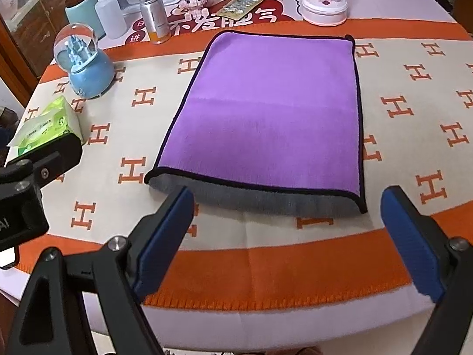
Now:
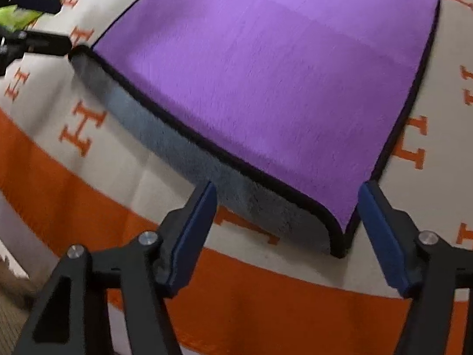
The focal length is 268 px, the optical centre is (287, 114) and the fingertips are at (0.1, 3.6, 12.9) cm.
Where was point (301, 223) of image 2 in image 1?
[340, 204]
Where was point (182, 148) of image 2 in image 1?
[270, 197]
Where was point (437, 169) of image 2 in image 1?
[390, 157]
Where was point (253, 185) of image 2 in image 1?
[313, 197]
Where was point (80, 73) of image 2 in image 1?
[163, 187]
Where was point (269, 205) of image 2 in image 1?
[323, 203]
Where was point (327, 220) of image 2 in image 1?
[351, 196]
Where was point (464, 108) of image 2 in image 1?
[391, 120]
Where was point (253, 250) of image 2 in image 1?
[324, 232]
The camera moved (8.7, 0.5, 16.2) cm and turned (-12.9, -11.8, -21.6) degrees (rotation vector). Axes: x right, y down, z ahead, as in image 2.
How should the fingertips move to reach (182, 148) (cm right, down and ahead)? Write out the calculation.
In image 1: (270, 197)
Lens distortion: small
With the camera's turn undone = (270, 197) rotated by (12.9, 11.8, 21.6) degrees = (307, 134)
Parallax in x = 307 - 182 = 125 px
Pixels from centre = 307 - 287 = 20 px
Depth = (focal length * move right - pixels from centre * move ahead) / parallax = (268 * 8.7 - 20 * 16.2) / 125 = (2331.6 - 324) / 125 = 2007.6 / 125 = 16.1 cm
Right of the camera: about -6.7 cm
Down from the camera: about 2.2 cm
From the fingertips = (right, down, depth) - fingertips = (-6.7, 2.2, 16.1) - (0.1, 3.6, 12.9) = (-6.8, -1.4, 3.2) cm
Would the fingertips close on that exact spot? no
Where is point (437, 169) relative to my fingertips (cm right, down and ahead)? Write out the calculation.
In image 1: (390, 157)
Lens distortion: noticeable, but triangulation still works here
With the camera's turn undone = (390, 157) rotated by (12.9, 11.8, 21.6) degrees = (440, 147)
Parallax in y = 147 - 169 = -22 px
Pixels from centre = 147 - 114 = 33 px
Depth = (focal length * move down - pixels from centre * move ahead) / parallax = (268 * 0.5 - 33 * 16.2) / (-22) = (134 - 534.6) / (-22) = -400.6 / (-22) = 18.2 cm
Right of the camera: about 11.7 cm
Down from the camera: about 4.3 cm
From the fingertips = (right, down, depth) - fingertips = (11.7, 4.3, 18.2) - (0.1, 3.6, 12.9) = (11.6, 0.7, 5.3) cm
Would the fingertips close on that exact spot? no
